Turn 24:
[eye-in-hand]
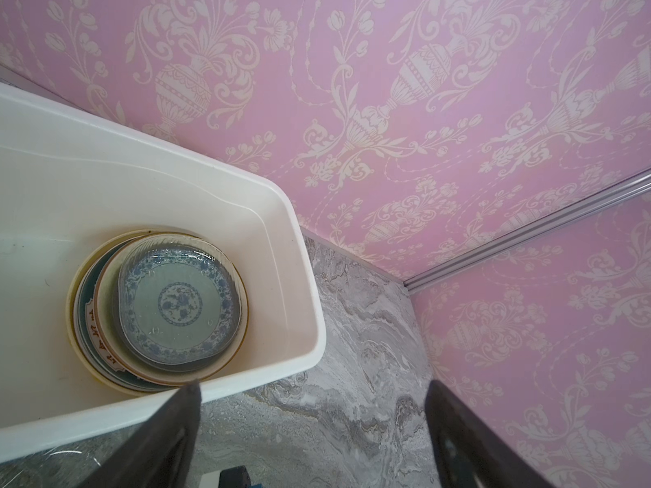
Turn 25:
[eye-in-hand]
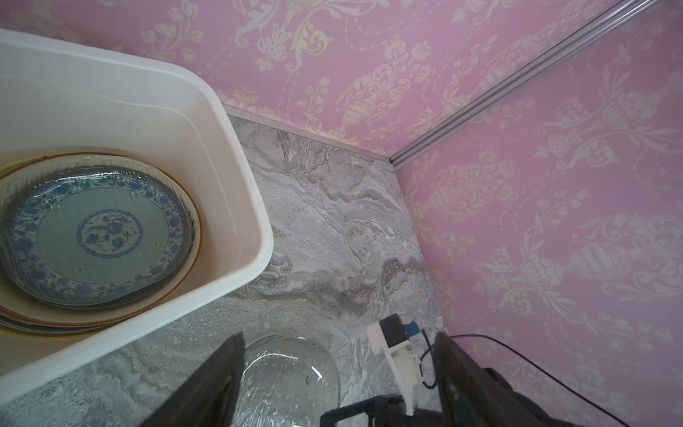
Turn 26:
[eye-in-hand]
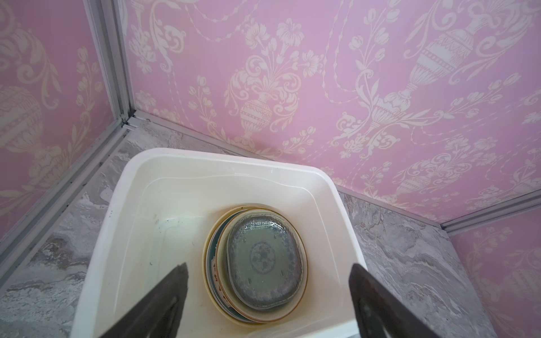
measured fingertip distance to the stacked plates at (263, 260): 29cm
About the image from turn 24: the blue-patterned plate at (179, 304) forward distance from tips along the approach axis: 22cm
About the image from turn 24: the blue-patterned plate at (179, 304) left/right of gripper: left
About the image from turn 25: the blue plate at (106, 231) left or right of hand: left
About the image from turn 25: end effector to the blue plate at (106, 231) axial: 17cm
